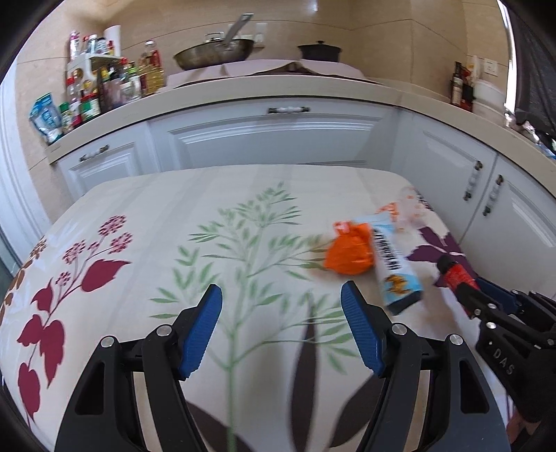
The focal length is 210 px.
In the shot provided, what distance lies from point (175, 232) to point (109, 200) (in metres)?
0.241

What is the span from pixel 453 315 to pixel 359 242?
123 mm

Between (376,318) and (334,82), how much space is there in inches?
24.15

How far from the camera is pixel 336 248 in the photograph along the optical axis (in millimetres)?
178

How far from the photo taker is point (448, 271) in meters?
0.150

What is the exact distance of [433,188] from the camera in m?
0.539

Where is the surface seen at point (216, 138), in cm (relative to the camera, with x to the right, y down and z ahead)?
(-17.8, -26.2, 52.9)

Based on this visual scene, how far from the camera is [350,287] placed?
0.346ft

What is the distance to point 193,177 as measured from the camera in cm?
36.1

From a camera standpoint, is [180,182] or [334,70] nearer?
[180,182]

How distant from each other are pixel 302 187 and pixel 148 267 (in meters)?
0.238

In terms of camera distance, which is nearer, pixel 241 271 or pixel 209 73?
pixel 241 271

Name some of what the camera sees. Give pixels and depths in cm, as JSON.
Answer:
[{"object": "floral tablecloth", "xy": [138, 216], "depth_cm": 27.4}]

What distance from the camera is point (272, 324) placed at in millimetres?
155

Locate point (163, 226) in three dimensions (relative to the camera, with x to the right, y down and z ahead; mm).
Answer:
(-156, -9, 252)

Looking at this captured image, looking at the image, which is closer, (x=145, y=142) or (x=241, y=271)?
(x=241, y=271)

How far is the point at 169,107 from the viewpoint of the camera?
0.422 metres

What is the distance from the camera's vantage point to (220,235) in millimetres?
235
